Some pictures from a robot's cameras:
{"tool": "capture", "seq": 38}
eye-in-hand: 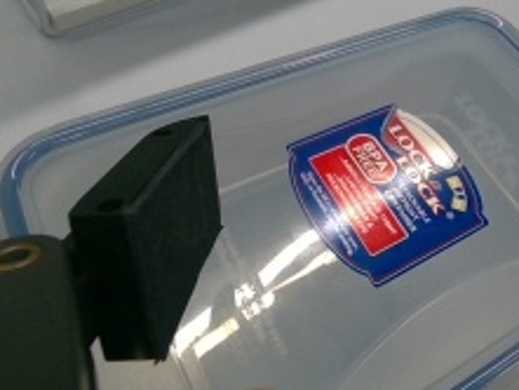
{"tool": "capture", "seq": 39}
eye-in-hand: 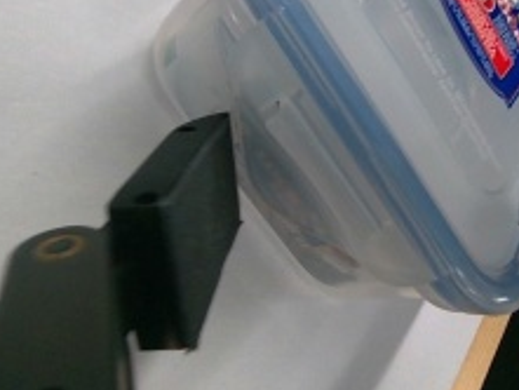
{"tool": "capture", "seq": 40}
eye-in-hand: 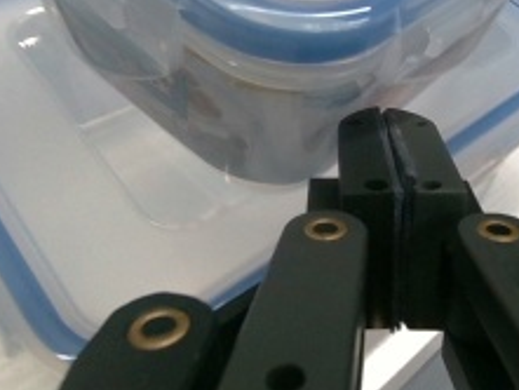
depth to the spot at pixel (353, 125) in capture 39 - 83 mm.
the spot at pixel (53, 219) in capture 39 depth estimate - 102 mm.
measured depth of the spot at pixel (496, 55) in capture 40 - 168 mm.
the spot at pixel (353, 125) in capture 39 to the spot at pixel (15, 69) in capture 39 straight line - 66 mm.
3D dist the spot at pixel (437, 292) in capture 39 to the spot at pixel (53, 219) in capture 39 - 73 mm.
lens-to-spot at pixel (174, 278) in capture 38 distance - 93 mm.
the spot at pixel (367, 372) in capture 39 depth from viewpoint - 134 mm.
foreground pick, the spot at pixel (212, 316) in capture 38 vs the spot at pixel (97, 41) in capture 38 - The spot at pixel (212, 316) in capture 38.
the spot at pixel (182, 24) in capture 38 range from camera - 280 mm.
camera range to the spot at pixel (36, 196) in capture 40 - 124 mm.
